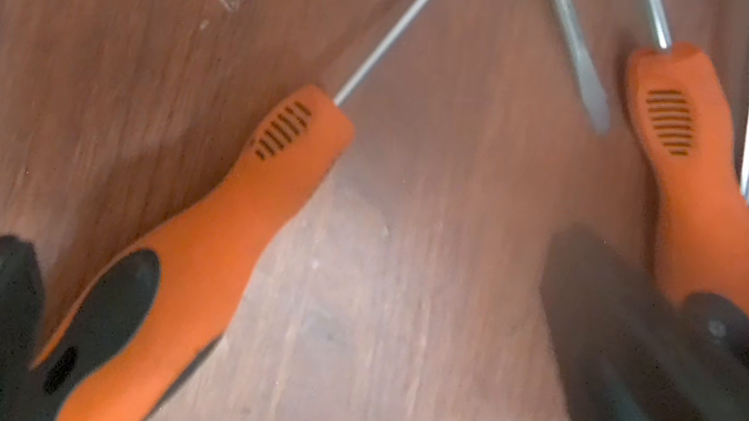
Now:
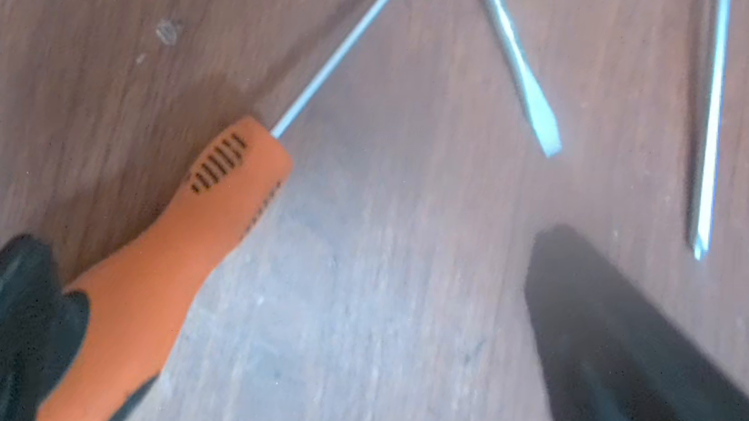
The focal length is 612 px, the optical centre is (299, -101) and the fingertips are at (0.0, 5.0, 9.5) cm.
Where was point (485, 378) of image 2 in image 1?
[530, 349]
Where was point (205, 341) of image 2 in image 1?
[261, 303]
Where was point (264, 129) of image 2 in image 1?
[326, 97]
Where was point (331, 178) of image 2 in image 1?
[386, 150]
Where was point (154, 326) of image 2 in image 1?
[218, 286]
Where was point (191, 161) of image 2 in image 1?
[254, 127]
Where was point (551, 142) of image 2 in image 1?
[601, 121]
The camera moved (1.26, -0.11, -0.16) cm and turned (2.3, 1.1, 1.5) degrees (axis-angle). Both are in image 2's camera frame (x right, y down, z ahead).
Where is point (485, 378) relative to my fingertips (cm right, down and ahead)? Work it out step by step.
Same point in image 1: (530, 349)
Lens distortion: small
With the camera's turn undone = (530, 349) rotated by (-2.3, -1.1, -1.5) degrees = (536, 378)
Parallax in x = 536 − 485 = 51 px
Pixels from centre = 536 − 299 = 237 px
Depth = (focal length × move right − pixels from centre × move ahead) / parallax = (612 × 1.26 − 237 × (-0.16)) / 51 = (771.12 − (-37.92)) / 51 = 809.04 / 51 = 15.9 cm
Right of the camera ≈ 4.9 cm
Down from the camera ≈ 11.7 cm
Offset = (right, down, depth) − fingertips = (4.9, 11.7, 15.9) − (0.0, 5.0, 9.5) = (4.9, 6.7, 6.4) cm
Is that point where the fingertips would close? no
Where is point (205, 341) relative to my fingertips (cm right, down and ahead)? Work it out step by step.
Same point in image 1: (261, 303)
Lens distortion: small
With the camera's turn undone = (261, 303) rotated by (-2.3, -1.1, -1.5) degrees = (259, 341)
Parallax in x = 259 − 205 = 54 px
Pixels from centre = 259 − 299 = -40 px
Depth = (focal length × move right − pixels from centre × move ahead) / parallax = (612 × 1.26 − (-40) × (-0.16)) / 54 = (771.12 − 6.4) / 54 = 764.72 / 54 = 14.2 cm
Right of the camera ≈ -2.2 cm
Down from the camera ≈ 9.6 cm
Offset = (right, down, depth) − fingertips = (-2.2, 9.6, 14.2) − (0.0, 5.0, 9.5) = (-2.2, 4.6, 4.7) cm
Is that point where the fingertips would close? no
